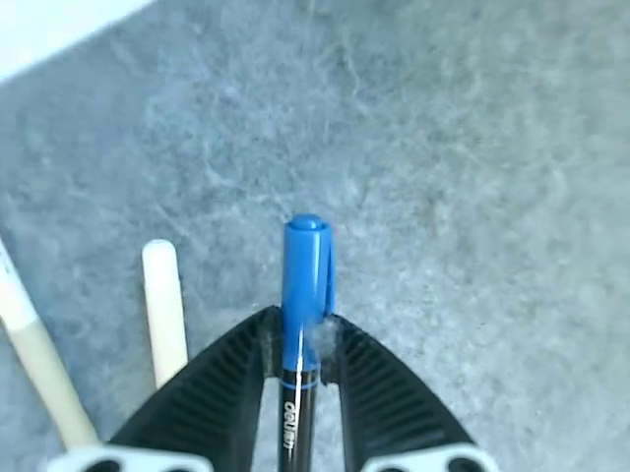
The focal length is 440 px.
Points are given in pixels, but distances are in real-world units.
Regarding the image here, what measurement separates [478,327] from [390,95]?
100mm

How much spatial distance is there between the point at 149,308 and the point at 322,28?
0.386 feet

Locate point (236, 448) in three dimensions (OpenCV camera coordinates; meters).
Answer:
(-0.017, 0.040, 0.084)

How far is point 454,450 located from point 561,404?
0.148 metres

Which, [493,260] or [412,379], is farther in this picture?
[493,260]

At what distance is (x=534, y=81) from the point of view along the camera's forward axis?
0.162 m

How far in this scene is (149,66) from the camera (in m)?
0.149

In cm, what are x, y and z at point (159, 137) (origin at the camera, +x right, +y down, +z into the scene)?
(-5.8, -3.5, 15.5)

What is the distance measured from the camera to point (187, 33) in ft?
0.486

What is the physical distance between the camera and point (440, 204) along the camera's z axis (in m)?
0.170

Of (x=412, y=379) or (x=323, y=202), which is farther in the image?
(x=323, y=202)

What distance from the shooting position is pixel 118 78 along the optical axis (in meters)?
0.150

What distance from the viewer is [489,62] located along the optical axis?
0.521ft

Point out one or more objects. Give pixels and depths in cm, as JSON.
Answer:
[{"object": "blue capped felt-tip pen", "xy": [305, 261], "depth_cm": 11.3}]

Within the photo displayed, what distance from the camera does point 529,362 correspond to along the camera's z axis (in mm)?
190

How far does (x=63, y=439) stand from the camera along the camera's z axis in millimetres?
175

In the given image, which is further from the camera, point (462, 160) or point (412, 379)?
point (462, 160)
